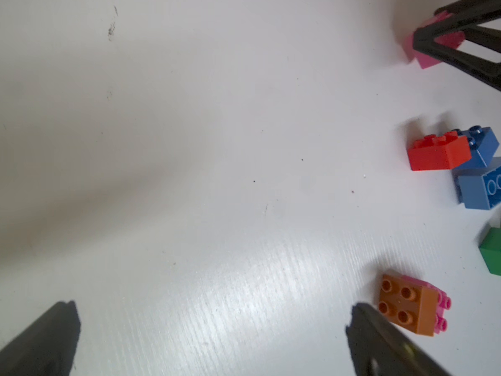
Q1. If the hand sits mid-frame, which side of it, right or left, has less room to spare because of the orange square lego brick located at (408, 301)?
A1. right

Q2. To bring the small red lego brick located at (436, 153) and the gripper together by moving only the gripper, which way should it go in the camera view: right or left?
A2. right

